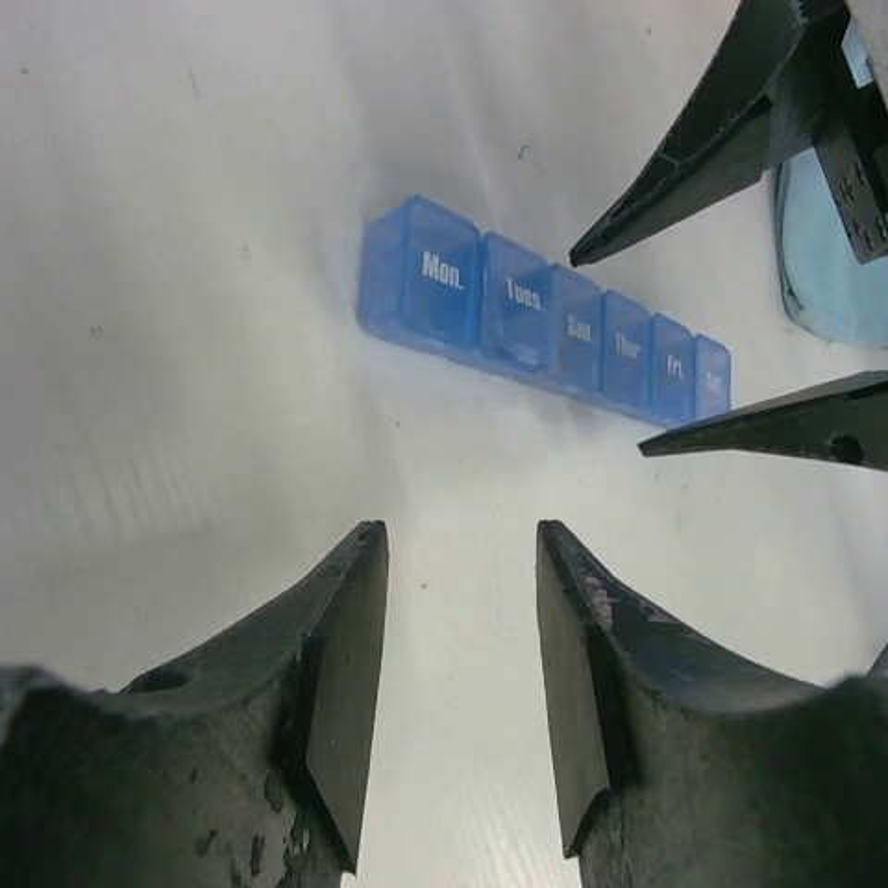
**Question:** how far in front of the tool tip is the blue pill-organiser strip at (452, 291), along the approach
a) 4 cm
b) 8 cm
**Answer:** b)

